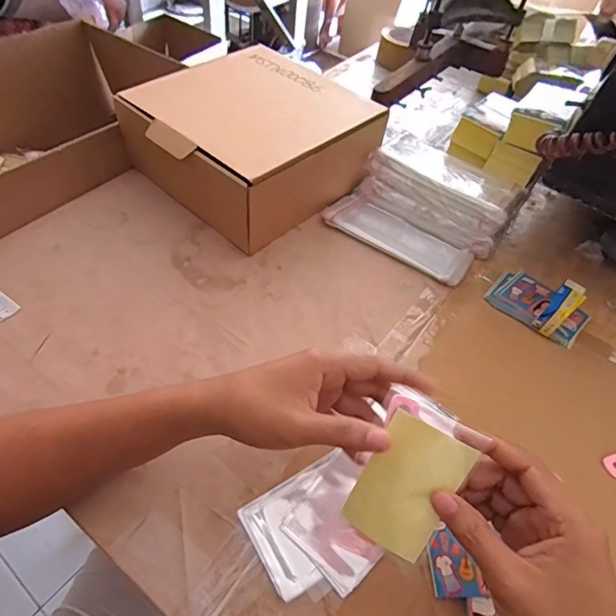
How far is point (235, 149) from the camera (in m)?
0.532
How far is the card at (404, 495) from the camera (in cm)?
29.8
